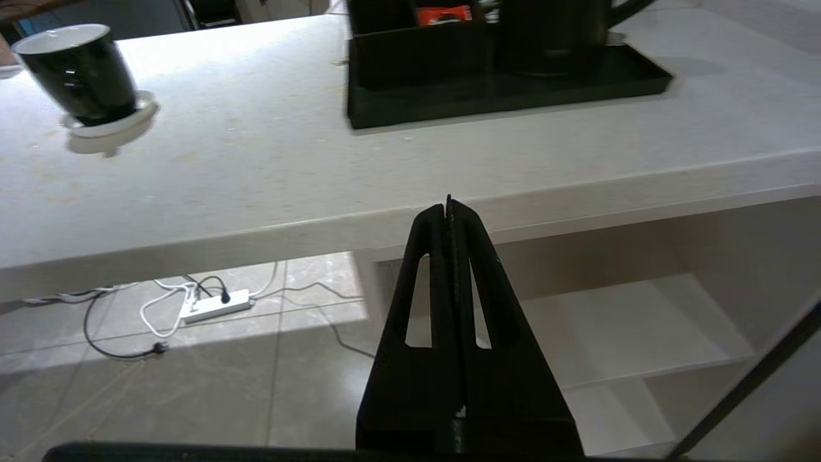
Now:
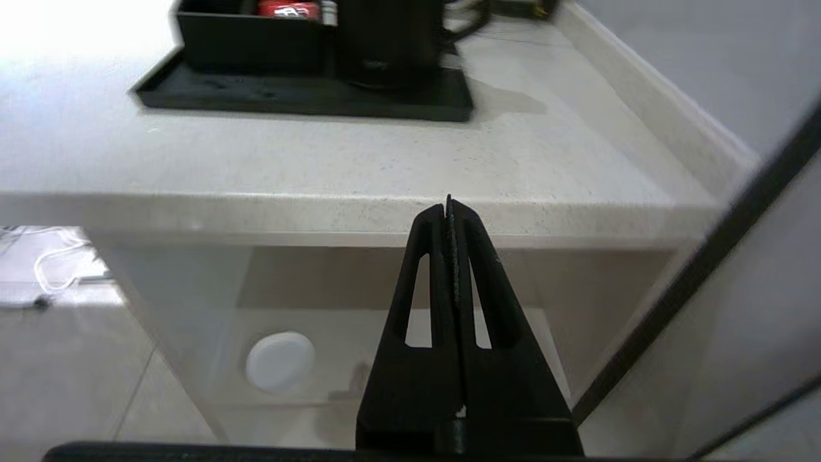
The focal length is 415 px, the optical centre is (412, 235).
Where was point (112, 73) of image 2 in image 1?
[296, 106]
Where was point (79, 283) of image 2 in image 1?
[186, 326]
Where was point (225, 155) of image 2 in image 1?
[469, 159]
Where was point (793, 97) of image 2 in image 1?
out of view
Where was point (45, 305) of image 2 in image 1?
[161, 351]
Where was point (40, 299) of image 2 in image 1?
[155, 347]
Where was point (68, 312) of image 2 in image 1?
[184, 354]
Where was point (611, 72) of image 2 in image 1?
[763, 21]
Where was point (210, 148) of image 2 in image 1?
[448, 156]
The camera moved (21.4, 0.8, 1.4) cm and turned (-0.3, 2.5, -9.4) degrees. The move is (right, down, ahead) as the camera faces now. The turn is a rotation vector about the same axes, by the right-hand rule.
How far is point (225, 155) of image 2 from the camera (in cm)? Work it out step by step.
Match in image 1: (469, 159)
Lens distortion: small
Corrected for the turn = (469, 159) rotated by (0.3, -2.5, 9.4) degrees = (463, 166)
Disparity in x = 463 - 225 = 238 px
Pixels from centre = 463 - 412 = 51 px
Depth = (focal length * move right - pixels from centre * move ahead) / disparity = (415 * 21.4 - 51 * 1.4) / 238 = (8881 - 71.4) / 238 = 8809.6 / 238 = 37.0 cm
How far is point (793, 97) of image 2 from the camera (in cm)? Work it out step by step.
Match in image 1: out of view, so can't triangulate
Depth by eye ≈ 32.5 cm
